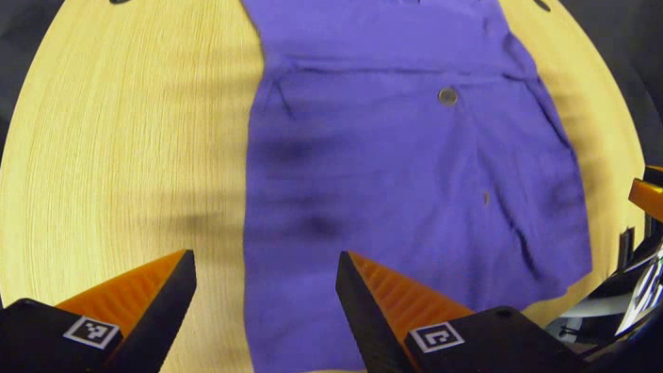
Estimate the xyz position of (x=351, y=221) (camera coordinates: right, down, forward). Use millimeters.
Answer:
(19, 37, 273)

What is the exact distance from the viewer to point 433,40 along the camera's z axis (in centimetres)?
35.1

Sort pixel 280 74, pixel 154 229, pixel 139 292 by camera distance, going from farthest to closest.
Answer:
pixel 280 74 → pixel 154 229 → pixel 139 292

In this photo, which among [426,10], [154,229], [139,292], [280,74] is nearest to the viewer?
[139,292]

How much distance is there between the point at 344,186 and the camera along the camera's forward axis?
0.920 feet

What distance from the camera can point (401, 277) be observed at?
0.428 ft

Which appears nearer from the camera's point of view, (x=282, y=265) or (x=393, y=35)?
(x=282, y=265)

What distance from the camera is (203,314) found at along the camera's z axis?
0.24 meters

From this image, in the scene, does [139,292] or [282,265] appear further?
[282,265]

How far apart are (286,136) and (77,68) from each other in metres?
0.32

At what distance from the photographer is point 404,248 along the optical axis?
27.5 cm

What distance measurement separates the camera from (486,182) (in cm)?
30.7

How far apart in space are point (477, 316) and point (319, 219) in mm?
194

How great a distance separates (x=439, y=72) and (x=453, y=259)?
24.5 cm

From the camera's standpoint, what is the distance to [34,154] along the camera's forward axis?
0.24 metres

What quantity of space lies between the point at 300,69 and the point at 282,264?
23.1cm

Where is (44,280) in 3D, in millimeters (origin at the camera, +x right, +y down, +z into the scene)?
(-306, 144, 209)

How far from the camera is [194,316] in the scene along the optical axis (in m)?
0.24

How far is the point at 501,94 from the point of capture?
13.74 inches

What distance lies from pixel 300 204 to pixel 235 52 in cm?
22.0

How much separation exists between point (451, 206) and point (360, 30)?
26.4cm

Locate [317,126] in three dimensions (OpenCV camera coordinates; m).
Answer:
(-0.013, -0.067, 0.292)

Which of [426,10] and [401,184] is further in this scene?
[426,10]
